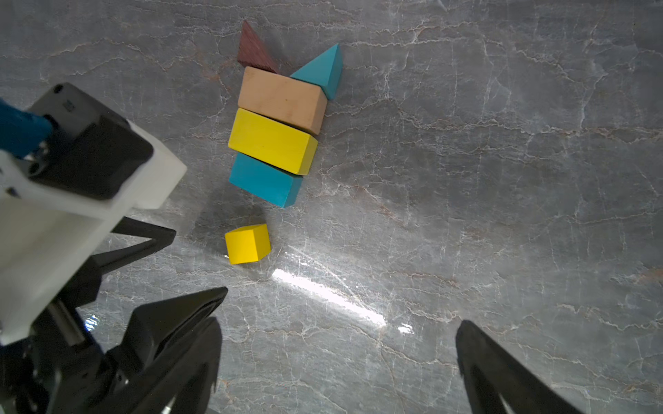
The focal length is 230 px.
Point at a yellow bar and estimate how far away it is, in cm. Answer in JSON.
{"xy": [270, 141], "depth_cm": 17.7}
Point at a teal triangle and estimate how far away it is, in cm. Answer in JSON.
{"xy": [321, 72], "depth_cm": 17.0}
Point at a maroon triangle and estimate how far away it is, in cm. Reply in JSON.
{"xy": [254, 56], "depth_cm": 17.5}
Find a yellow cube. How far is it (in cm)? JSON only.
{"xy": [247, 240], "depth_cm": 19.2}
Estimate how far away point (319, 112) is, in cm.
18.5
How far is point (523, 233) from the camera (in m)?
0.186
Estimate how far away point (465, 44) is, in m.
0.183
